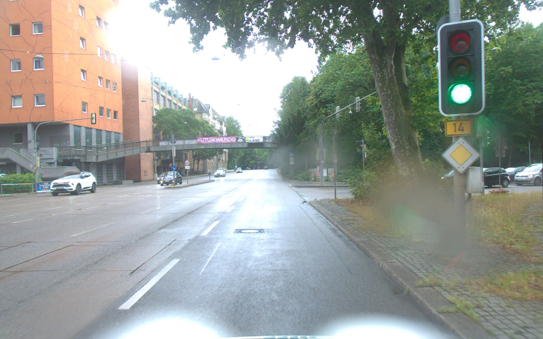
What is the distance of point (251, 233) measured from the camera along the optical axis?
11.1m

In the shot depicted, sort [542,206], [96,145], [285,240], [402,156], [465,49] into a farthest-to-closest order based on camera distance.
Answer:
1. [96,145]
2. [402,156]
3. [542,206]
4. [285,240]
5. [465,49]

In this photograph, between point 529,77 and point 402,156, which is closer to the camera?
point 402,156

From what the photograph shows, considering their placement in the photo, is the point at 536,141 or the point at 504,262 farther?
the point at 536,141

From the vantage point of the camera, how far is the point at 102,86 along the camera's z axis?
209ft

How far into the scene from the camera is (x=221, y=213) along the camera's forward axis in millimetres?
16354

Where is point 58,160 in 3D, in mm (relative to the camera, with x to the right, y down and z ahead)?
(-24975, -704, 52526)

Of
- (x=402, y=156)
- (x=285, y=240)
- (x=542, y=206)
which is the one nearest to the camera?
(x=285, y=240)

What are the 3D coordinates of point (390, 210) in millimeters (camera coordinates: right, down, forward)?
(3616, 1304, 14390)

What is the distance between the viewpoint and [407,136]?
1945 cm

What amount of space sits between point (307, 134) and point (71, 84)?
98.9ft

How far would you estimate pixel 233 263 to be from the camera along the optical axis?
7633 mm

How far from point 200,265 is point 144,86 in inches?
2929

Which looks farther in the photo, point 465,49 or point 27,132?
point 27,132

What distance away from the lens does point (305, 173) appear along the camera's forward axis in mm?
54750

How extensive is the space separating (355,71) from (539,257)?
4502 cm

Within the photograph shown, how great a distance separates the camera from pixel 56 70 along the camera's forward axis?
52747 mm

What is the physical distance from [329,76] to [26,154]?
3622cm

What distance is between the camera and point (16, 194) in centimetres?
4039

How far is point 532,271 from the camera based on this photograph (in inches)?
242

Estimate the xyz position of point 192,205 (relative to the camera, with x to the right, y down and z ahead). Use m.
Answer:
(-3.82, 1.69, 20.85)

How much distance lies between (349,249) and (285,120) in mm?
59808

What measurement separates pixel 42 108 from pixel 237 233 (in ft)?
161
